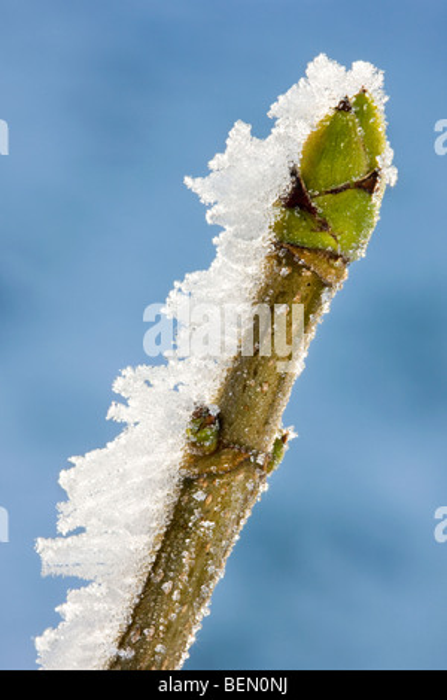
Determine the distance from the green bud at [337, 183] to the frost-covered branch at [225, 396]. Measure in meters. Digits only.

0.015

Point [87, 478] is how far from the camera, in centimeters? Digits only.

6.1

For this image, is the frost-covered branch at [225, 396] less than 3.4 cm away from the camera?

No

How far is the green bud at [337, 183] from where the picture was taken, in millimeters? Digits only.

53

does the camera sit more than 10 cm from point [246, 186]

No

